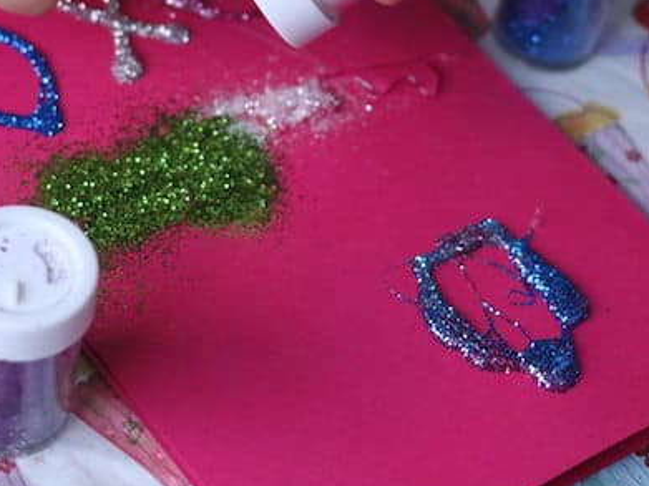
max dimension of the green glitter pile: 52 mm.
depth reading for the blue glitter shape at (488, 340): 495 mm.
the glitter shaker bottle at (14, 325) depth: 433 mm.
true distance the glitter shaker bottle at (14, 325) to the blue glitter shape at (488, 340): 111 mm.
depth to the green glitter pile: 508 mm.
